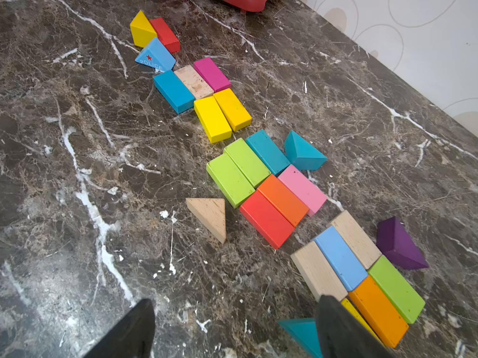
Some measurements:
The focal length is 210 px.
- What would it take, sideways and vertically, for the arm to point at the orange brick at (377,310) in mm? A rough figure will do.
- 143 mm to the right, then 114 mm down.
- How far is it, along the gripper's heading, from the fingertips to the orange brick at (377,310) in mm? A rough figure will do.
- 80 mm.
